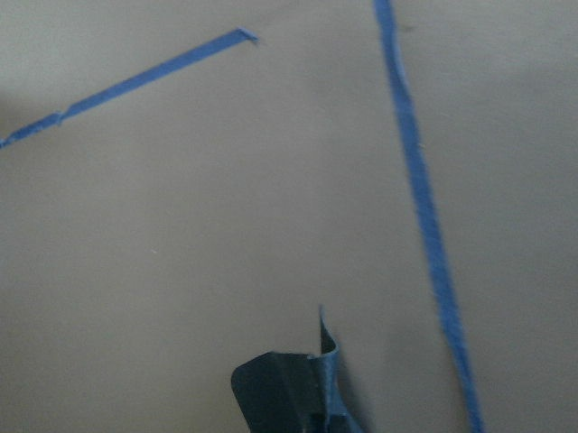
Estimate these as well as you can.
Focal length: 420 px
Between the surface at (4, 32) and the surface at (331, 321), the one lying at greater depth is the surface at (4, 32).
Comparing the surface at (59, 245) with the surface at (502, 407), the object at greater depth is the surface at (59, 245).
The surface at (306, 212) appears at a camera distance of 24.9 cm.
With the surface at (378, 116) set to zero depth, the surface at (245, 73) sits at 3.8 cm.
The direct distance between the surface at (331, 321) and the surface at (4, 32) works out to 39.7 cm.
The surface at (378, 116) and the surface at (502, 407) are 15.9 cm apart.
